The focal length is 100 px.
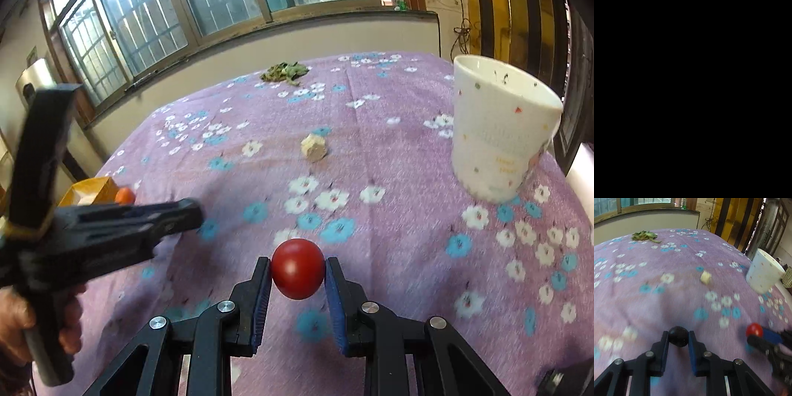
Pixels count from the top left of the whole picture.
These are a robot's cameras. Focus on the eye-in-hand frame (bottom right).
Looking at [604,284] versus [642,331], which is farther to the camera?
[604,284]

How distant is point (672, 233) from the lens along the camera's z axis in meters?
0.427

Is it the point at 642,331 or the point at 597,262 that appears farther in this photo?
the point at 597,262

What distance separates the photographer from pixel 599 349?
0.093 metres

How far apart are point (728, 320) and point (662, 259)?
221mm

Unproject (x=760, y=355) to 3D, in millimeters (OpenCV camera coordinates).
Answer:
(136, 106, 146)

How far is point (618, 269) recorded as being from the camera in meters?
0.211

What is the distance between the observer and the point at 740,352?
0.146 metres

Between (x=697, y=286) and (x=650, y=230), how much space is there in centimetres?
109.0

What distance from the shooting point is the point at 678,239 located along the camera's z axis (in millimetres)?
386

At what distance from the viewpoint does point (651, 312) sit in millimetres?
156

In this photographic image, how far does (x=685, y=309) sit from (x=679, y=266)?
0.414ft

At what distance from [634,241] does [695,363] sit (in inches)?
17.88

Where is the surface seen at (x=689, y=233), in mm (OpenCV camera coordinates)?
(-9, -323, 460)

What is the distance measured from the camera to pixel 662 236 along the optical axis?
391 millimetres

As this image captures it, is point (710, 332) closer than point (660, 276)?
Yes

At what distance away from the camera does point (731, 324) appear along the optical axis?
17.7 cm

